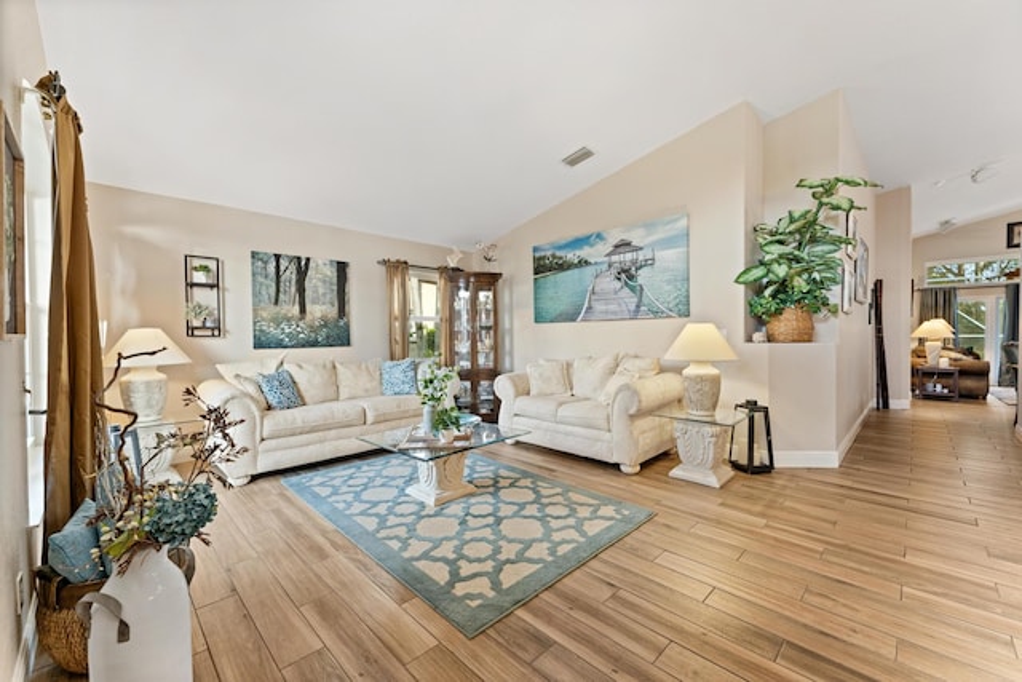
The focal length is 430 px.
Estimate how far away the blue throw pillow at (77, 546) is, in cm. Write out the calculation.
Opposite edges: (85, 499), (85, 583)
Physical size ≈ 30.5 cm
Apparent size = 583 − 499 = 84 px
Distance = focal length × physical size ÷ apparent size = 430 × 30.5 ÷ 84 = 156.1 cm
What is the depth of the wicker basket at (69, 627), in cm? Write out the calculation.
Opposite edges: (92, 582), (76, 675)
Physical size ≈ 33.2 cm
Apparent size = √((92 − 76)² + (675 − 582)²) = 94 px
Distance = focal length × physical size ÷ apparent size = 430 × 33.2 ÷ 94 = 151.9 cm
